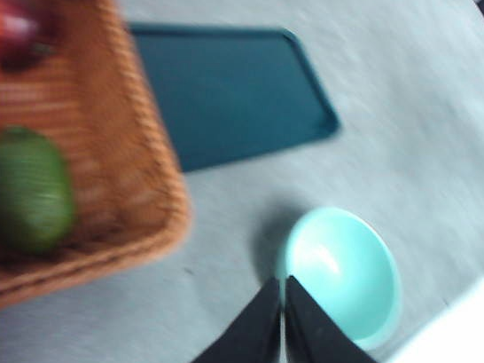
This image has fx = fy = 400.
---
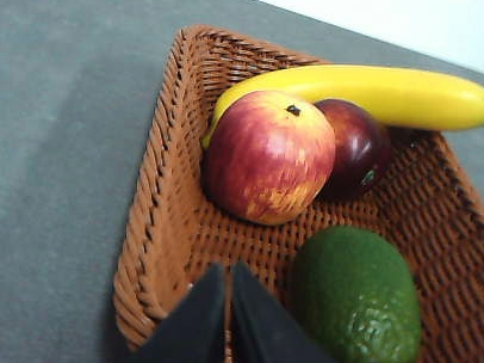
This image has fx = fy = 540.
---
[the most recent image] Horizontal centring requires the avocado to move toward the left.
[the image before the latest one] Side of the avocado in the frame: left.
